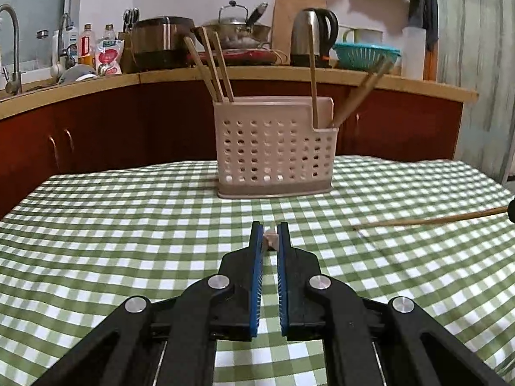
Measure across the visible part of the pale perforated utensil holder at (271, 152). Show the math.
Real span ~ 17.9 cm
Opposite edges: (216, 148), (336, 143)
Span in pixels = sqrt((336 - 216)**2 + (148 - 143)**2) = 120 px
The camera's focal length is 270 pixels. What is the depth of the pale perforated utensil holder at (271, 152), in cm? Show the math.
Distance = focal length * real span / span in pixels = 270 * 17.9 / 120 = 40.3 cm
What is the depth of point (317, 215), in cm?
36.2
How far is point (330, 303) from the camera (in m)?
0.06
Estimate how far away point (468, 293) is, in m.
0.20
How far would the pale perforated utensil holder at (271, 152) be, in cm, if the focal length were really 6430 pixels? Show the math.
Distance = focal length * real span / span in pixels = 6430 * 17.9 / 120 = 959.1 cm
